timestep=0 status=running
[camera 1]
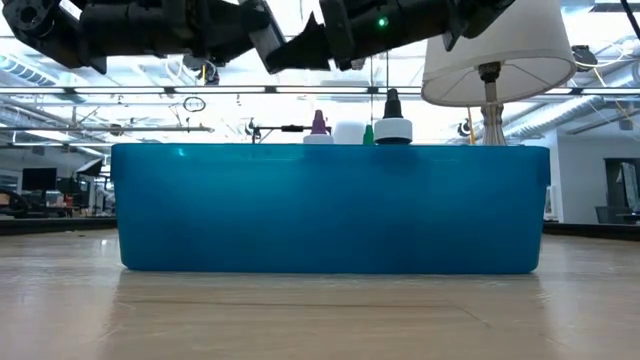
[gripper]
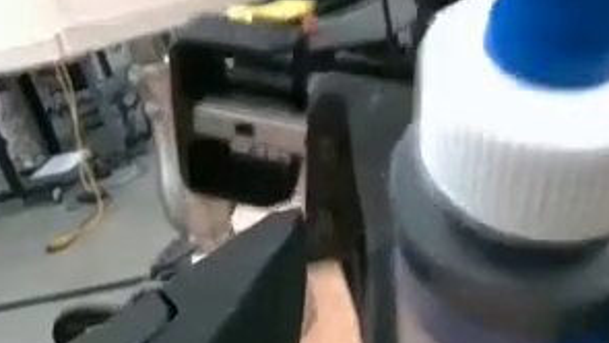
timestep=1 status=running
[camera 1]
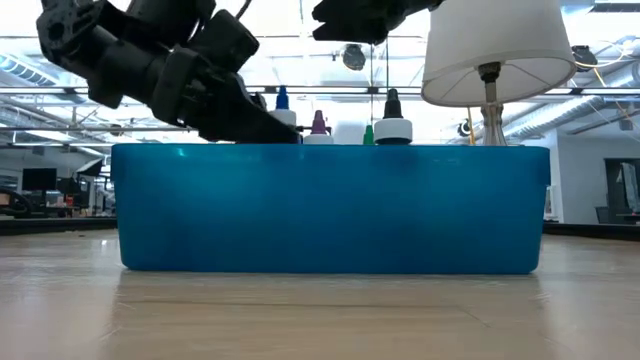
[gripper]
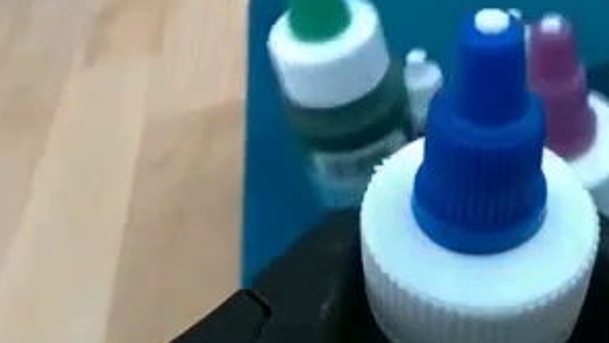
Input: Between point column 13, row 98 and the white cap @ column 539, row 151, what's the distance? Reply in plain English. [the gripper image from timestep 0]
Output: The 3D distance between point column 13, row 98 and the white cap @ column 539, row 151 comes to 160.4 inches.
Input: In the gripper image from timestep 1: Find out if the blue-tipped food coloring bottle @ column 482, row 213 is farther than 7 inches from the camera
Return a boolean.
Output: false
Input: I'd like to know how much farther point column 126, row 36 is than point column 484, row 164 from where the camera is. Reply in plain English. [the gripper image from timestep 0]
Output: Along the optical axis, point column 126, row 36 is offset behind point column 484, row 164 by 12.8 inches.
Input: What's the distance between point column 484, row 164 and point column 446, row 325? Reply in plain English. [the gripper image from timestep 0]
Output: Measured point to point, point column 484, row 164 and point column 446, row 325 are 0.9 inches apart.
